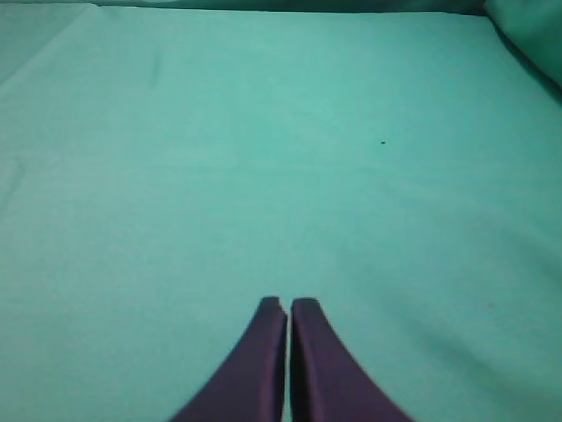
Is point column 171, row 312 in excess of 20 in from the lens?
A) Yes
B) No
-> B) No
Let me check the distance from point column 10, row 360 to point column 46, row 410.
A) 2.5 in
B) 1.5 in
-> B) 1.5 in
Point column 105, row 216 or point column 443, row 340, which one's closer?
A) point column 105, row 216
B) point column 443, row 340
-> B) point column 443, row 340
Point column 46, row 410 — depth?
A) 37.2 in
B) 18.8 in
C) 9.5 in
-> C) 9.5 in
